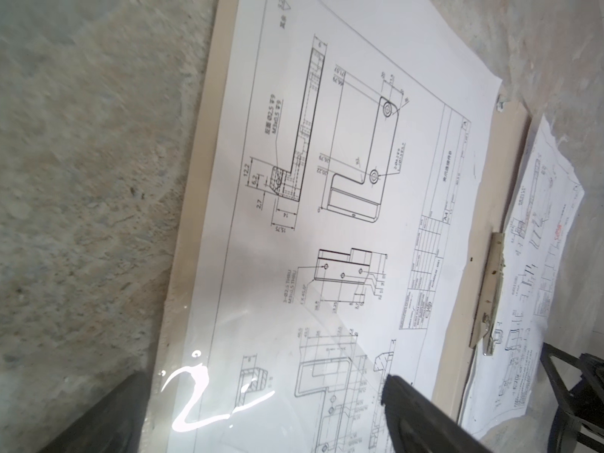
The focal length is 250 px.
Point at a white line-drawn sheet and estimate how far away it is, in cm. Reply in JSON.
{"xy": [549, 191], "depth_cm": 29.2}
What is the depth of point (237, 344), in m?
0.11
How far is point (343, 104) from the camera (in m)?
0.13
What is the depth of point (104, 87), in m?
0.08
